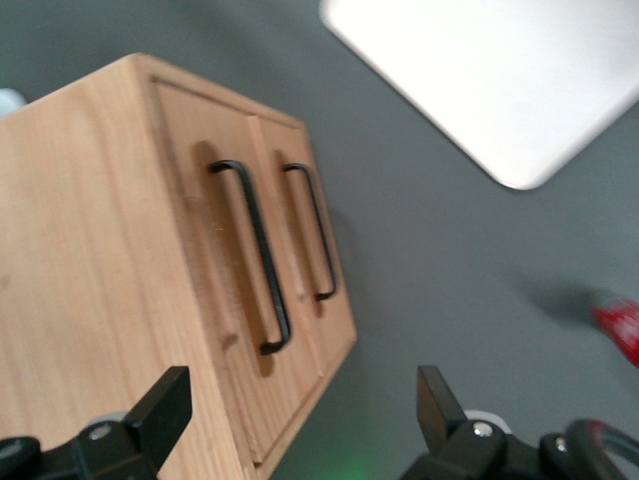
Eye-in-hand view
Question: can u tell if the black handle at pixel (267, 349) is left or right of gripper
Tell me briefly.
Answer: Left, that's it.

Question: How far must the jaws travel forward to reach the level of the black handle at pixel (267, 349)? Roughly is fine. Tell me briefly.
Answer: Looks like 165 mm.

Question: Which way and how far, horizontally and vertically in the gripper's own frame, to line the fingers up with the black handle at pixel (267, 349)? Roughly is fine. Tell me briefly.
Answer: The gripper should go 39 mm left and 61 mm down.

